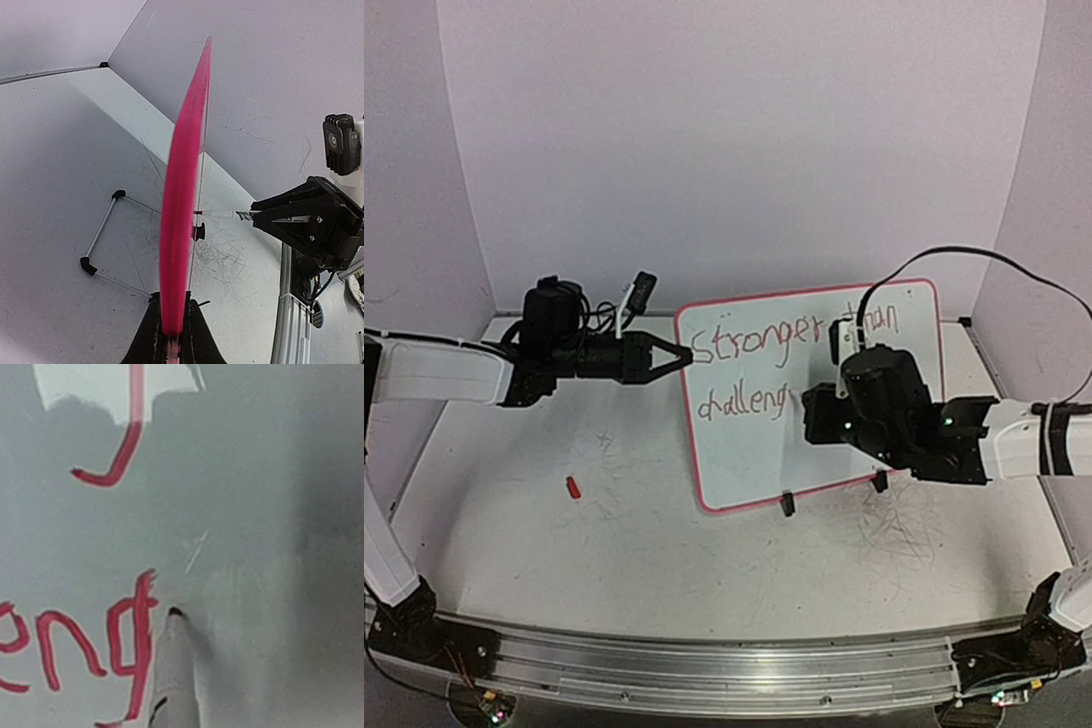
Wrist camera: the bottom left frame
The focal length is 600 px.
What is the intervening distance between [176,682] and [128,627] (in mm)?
32

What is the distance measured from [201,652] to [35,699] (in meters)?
0.05

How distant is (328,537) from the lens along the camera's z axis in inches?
5.30

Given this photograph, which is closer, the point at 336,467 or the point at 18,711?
the point at 336,467

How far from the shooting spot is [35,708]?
6.65 inches

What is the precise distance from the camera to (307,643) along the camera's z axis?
0.15 m

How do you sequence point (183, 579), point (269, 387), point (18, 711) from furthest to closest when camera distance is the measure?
point (18, 711) → point (183, 579) → point (269, 387)

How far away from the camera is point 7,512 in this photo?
0.14 metres

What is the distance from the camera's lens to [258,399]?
123 mm

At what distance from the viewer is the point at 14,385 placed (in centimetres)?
12.8

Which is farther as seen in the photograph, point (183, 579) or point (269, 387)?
point (183, 579)

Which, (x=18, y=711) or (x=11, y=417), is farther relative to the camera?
(x=18, y=711)

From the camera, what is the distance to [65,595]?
5.91 inches

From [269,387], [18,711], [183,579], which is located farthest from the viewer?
[18,711]

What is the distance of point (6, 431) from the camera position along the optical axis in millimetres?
133

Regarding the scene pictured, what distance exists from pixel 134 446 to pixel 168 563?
0.096 ft

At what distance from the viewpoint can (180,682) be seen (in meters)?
0.12

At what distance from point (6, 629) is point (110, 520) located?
0.05m

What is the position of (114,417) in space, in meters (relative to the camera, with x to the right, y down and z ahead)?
(-0.015, -0.028, 0.128)

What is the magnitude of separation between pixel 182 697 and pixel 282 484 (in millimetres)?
51

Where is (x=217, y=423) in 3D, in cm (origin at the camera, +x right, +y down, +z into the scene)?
(0.8, -2.6, 12.6)

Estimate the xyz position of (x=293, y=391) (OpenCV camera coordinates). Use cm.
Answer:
(2.4, -3.2, 12.1)
